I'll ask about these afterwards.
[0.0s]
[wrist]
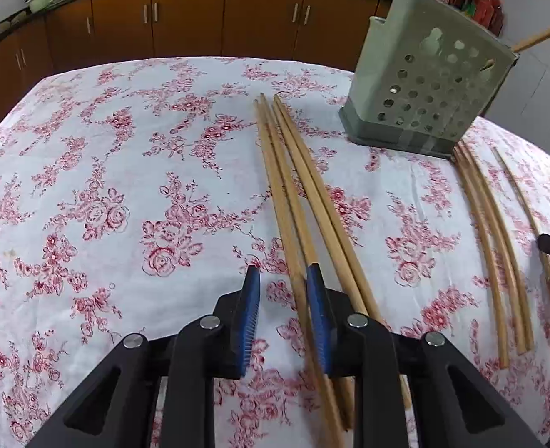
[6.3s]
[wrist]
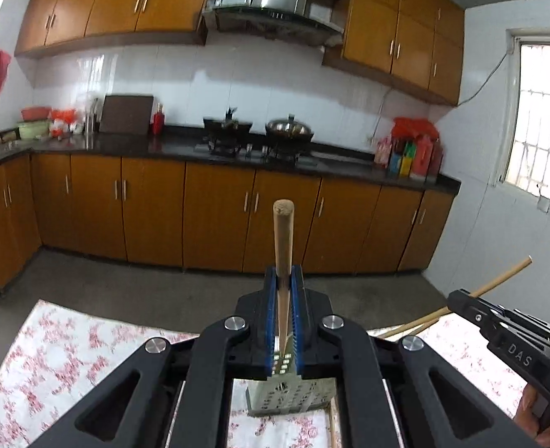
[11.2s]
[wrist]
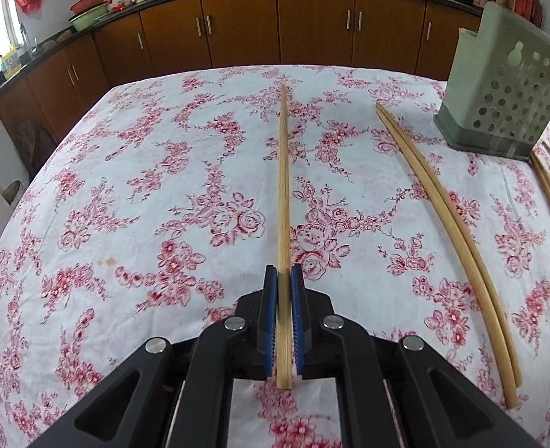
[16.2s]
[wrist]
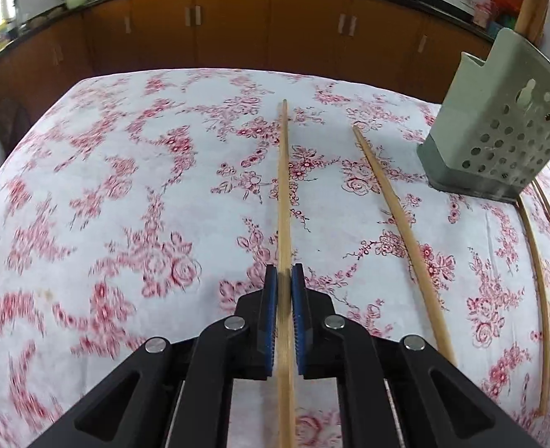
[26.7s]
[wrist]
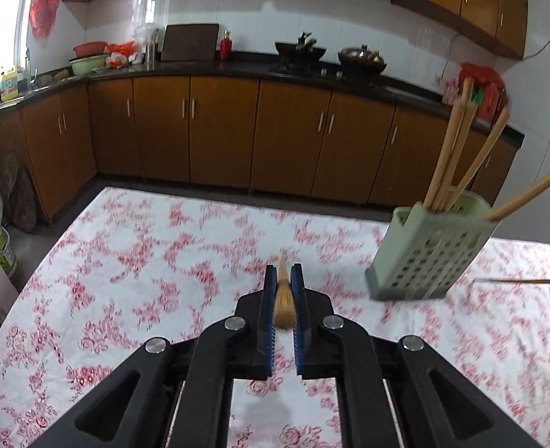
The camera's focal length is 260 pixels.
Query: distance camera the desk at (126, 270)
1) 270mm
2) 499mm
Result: 1)
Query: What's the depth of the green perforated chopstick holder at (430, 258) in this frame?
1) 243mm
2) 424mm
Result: 1)
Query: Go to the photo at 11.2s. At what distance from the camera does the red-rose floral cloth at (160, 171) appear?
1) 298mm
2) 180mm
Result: 2)
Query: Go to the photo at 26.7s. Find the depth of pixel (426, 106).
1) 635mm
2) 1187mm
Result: 2)
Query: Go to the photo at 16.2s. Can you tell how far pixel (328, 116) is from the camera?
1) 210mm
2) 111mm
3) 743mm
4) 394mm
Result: 1)
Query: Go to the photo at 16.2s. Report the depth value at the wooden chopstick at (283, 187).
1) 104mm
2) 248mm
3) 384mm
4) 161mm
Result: 4)
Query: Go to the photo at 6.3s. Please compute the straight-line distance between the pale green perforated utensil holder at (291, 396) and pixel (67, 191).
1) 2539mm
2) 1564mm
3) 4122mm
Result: 2)
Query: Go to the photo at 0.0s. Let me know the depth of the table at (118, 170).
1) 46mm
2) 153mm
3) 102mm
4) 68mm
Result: 2)
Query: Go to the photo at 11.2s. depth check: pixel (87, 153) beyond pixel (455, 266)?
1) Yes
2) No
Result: 1)
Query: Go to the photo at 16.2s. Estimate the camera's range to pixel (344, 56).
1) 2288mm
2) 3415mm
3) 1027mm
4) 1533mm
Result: 3)
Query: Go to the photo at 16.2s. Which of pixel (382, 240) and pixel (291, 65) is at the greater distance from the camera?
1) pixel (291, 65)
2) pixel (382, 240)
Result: 1)
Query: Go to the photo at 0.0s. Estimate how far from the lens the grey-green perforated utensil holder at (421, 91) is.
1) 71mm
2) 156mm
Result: 2)
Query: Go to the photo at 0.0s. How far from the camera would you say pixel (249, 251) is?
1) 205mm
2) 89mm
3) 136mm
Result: 3)
